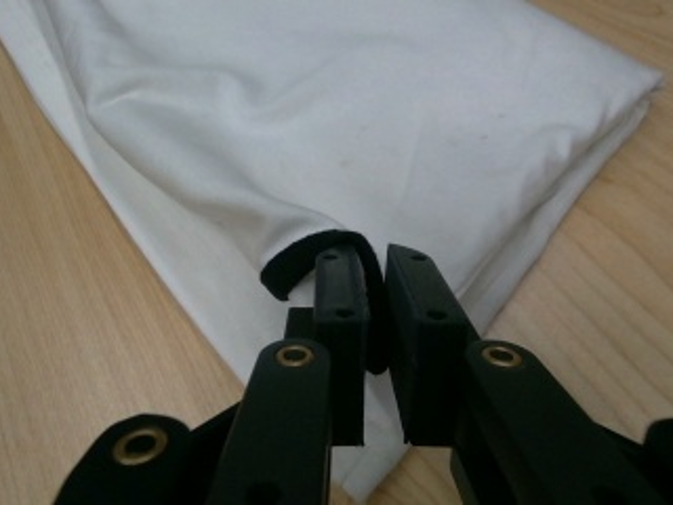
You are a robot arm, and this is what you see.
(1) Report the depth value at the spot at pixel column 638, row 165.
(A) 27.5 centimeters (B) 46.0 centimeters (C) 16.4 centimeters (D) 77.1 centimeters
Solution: (C) 16.4 centimeters
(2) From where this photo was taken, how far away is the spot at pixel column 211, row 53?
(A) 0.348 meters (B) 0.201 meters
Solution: (B) 0.201 meters
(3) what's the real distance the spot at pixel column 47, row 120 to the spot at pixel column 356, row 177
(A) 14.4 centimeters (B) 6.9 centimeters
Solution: (A) 14.4 centimeters
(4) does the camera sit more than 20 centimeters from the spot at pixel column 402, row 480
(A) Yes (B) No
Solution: (B) No
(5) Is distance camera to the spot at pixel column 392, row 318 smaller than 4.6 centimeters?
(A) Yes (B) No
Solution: (B) No
